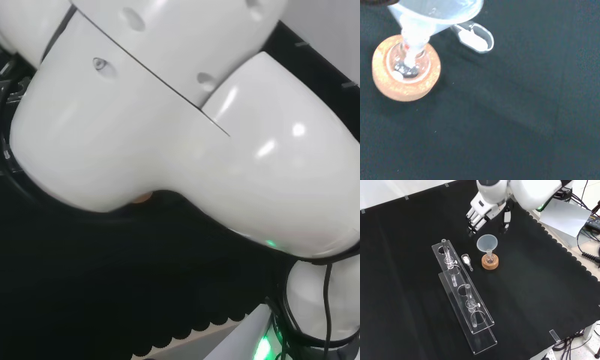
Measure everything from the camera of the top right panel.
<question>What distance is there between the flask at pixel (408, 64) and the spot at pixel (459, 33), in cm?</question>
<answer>approx. 11.6 cm</answer>
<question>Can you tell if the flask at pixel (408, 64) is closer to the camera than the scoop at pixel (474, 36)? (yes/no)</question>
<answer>yes</answer>
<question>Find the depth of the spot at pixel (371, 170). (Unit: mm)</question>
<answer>approx. 254 mm</answer>
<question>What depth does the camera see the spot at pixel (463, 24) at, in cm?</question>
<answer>approx. 35.1 cm</answer>
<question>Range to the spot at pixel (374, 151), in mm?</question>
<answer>approx. 261 mm</answer>
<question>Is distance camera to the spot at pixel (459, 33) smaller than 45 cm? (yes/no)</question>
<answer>yes</answer>
